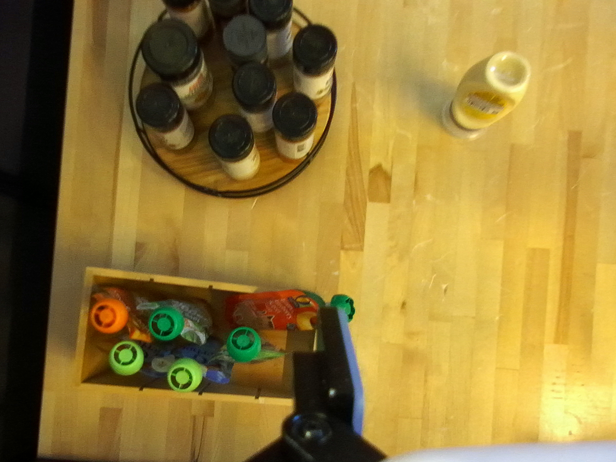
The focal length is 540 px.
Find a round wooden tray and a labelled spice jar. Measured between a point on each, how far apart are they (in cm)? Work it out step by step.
Round wooden tray: at (192, 164), depth ≈ 64.5 cm
Labelled spice jar: at (313, 47), depth ≈ 53.4 cm
Offset across the image ≈ 16.3 cm
Depth offset = 64.5 − 53.4 = 11.1 cm
Distance = √(offset across the image² + depth offset²) = √(16.3² + 11.1²) = 19.7 cm
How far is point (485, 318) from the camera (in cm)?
66.0
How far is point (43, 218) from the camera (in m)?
0.938
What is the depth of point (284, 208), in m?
0.669
